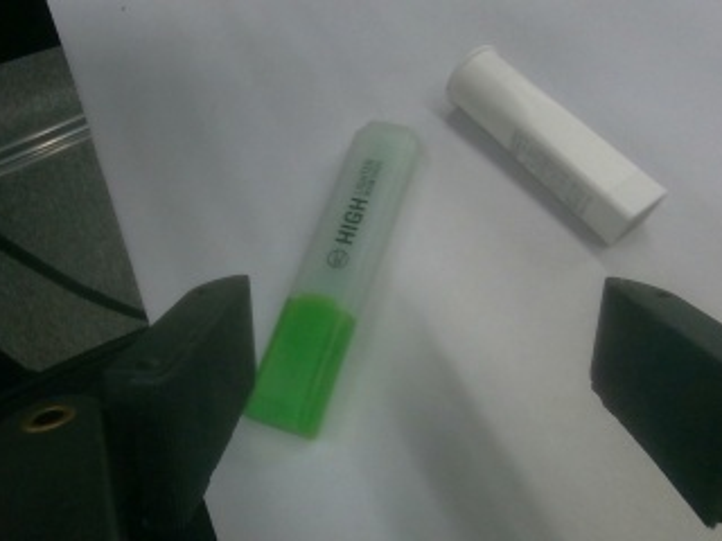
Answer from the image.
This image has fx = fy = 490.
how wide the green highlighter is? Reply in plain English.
Close to 2.3 centimeters.

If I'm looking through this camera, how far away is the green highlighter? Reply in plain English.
Maybe 15.0 centimeters.

